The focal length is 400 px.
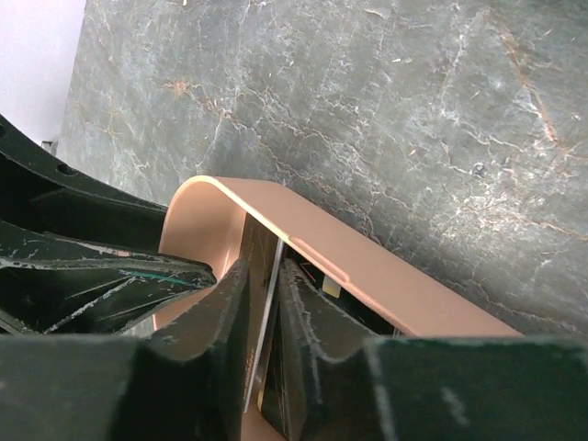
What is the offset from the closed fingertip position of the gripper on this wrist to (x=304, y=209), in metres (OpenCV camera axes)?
(0.015, -0.021, 0.001)

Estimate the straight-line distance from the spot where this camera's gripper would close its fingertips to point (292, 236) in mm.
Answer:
34

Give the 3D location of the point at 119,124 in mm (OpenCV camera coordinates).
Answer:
(-159, -88, 353)

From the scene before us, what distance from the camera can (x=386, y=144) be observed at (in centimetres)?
14.8

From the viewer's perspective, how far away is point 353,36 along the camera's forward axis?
0.159 m

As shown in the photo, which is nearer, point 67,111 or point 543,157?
point 543,157

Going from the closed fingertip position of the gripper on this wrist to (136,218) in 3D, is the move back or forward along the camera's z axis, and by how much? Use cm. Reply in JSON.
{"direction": "forward", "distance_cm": 4.4}

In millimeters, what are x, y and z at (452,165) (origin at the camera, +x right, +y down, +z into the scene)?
(50, -18, 130)

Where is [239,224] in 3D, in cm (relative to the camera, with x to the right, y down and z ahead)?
(-2.8, 0.2, 20.2)

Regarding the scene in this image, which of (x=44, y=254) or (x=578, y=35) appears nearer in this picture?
(x=578, y=35)

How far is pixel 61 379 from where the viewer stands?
0.030 meters

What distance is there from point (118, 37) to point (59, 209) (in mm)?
243

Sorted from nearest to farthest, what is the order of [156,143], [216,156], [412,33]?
[412,33]
[216,156]
[156,143]

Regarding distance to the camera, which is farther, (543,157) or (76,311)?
(76,311)

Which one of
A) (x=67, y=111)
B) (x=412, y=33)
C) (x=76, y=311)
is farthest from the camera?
(x=67, y=111)

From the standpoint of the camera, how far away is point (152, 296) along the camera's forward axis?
0.181 m

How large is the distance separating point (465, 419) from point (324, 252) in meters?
0.086

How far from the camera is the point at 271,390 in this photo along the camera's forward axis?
0.561 feet

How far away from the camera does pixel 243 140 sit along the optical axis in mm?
213

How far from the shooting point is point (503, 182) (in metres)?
0.119

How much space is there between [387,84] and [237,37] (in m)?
0.107

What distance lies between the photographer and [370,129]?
15.3 cm

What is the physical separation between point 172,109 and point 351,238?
0.635ft

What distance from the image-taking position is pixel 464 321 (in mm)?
106

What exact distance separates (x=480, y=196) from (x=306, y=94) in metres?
0.089

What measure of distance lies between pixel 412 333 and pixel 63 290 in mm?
148

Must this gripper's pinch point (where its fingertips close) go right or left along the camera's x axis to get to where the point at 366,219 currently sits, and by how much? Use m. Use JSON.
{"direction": "right", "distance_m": 0.039}
